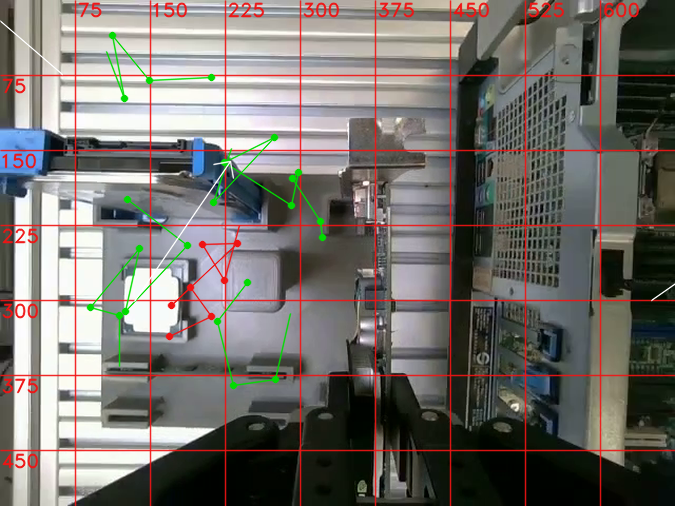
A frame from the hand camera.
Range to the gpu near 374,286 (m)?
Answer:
0.150 m
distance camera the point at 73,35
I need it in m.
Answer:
0.344 m
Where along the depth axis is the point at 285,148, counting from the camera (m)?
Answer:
0.340 m
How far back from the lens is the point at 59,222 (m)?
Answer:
0.342 m
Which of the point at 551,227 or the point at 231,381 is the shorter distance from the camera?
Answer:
the point at 551,227
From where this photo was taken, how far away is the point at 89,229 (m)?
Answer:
0.340 m
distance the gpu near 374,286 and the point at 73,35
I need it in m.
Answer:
0.362 m
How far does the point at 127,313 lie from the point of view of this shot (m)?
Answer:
0.319 m
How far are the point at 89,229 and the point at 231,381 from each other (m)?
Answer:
0.173 m
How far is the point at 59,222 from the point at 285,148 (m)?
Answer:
0.198 m
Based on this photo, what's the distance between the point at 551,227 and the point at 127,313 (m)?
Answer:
0.297 m
